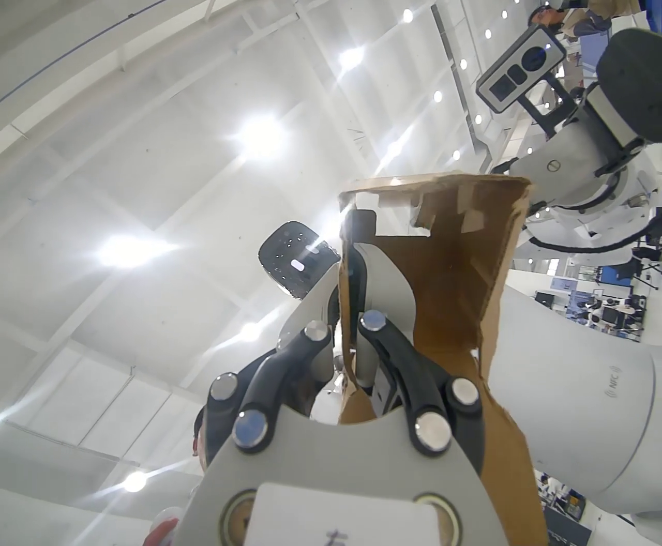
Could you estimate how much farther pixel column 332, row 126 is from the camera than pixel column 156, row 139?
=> Roughly 0.86 m
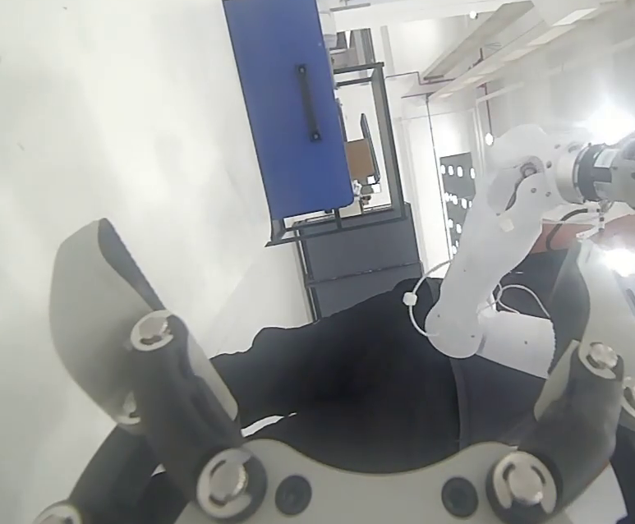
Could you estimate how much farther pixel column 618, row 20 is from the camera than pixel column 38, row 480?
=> Roughly 4.34 m
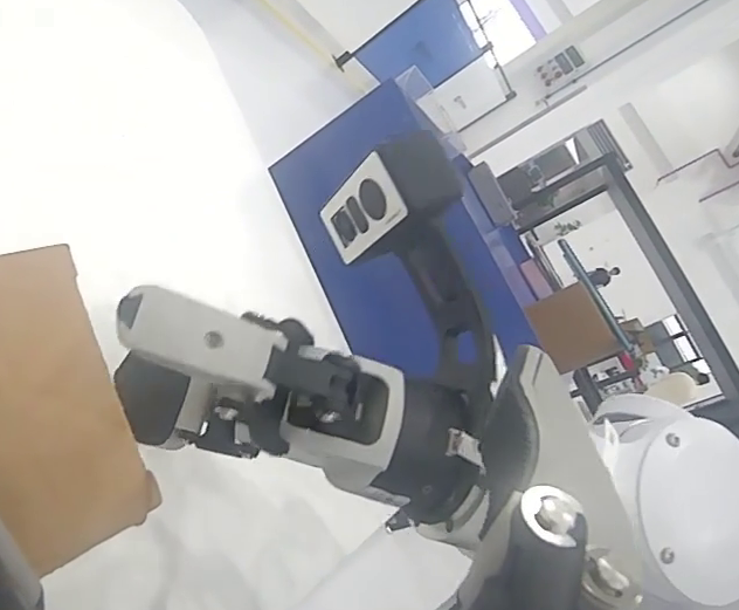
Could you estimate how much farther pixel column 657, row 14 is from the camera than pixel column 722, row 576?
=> Roughly 5.20 m
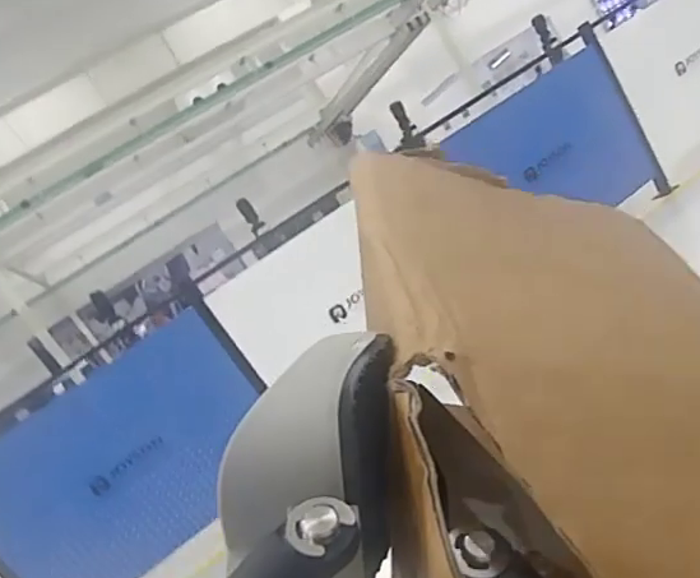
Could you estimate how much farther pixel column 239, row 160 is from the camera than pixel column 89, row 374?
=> Roughly 2.61 m
